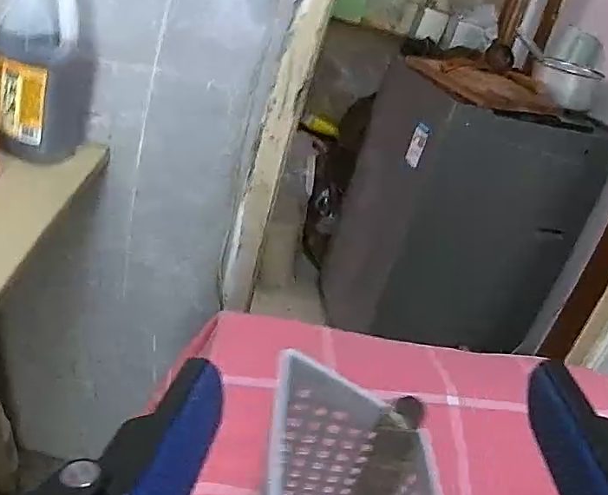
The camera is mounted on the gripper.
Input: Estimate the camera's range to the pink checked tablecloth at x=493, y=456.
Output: 38.9 centimeters.
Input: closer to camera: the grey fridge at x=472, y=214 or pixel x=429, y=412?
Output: Pixel x=429, y=412.
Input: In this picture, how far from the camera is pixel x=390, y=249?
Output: 128.7 centimeters.
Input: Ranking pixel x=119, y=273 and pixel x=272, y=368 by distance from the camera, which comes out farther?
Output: Pixel x=119, y=273.
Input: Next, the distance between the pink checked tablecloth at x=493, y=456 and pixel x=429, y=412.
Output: 6.4 centimeters.
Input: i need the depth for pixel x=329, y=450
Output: 24.1 centimeters.
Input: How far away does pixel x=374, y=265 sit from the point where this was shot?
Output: 137.2 centimeters.
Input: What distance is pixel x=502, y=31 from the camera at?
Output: 176.5 centimeters.
